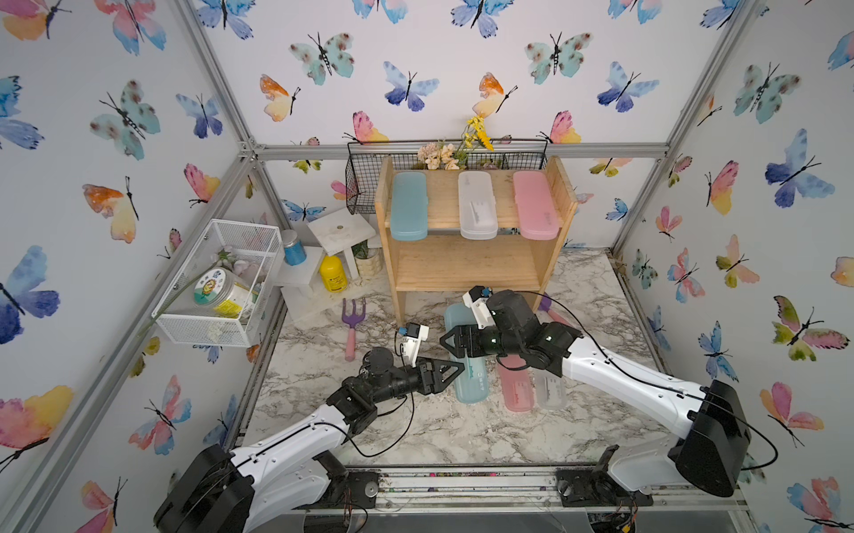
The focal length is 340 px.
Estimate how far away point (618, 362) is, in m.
0.50
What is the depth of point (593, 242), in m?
1.26
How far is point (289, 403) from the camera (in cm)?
88.3
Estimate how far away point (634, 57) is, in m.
0.80
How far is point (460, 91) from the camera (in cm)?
86.8
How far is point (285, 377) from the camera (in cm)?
92.9
